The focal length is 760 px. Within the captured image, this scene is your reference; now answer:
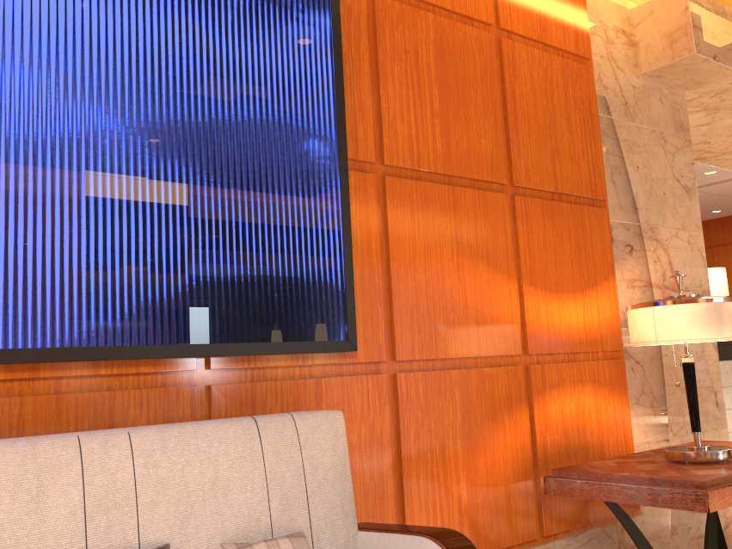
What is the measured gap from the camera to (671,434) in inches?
166

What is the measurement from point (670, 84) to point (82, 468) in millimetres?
4206

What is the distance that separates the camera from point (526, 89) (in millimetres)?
3770

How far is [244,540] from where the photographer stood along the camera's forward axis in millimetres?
2171

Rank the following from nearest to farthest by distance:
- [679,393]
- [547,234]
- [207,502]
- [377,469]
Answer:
[207,502] → [377,469] → [547,234] → [679,393]

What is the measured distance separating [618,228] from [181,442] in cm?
288

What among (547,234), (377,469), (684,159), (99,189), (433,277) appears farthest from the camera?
(684,159)

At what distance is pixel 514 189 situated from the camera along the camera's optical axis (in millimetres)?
3638

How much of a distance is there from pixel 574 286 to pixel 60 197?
2.49 metres

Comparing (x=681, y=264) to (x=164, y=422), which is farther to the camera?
(x=681, y=264)

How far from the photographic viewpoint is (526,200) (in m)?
3.65

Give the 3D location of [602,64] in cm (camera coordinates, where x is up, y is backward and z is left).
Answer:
(121, -431, -136)

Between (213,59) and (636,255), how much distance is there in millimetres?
2698

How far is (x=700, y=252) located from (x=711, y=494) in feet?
7.80

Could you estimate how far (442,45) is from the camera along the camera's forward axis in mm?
3430

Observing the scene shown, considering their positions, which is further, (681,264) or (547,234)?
(681,264)

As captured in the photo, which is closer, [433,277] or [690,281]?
[433,277]

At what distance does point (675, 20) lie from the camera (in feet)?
14.4

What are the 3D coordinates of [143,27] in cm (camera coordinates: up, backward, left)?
(81, -247, 73)

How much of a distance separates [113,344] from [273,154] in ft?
2.89

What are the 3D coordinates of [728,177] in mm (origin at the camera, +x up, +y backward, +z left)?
(1069, -8332, -4002)

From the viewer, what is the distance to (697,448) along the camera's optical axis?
3.17m

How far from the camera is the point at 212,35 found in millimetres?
2627
